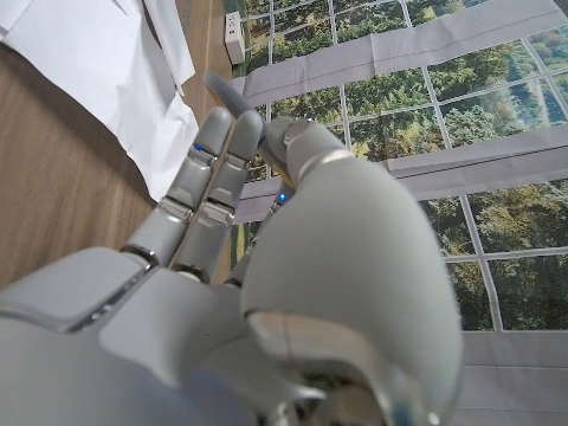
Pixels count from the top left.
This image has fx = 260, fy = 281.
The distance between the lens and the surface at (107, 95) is 24 centimetres.
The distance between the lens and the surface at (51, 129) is 21 centimetres.
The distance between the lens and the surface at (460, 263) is 49 centimetres.
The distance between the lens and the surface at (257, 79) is 81 centimetres.
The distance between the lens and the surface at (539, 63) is 58 centimetres.
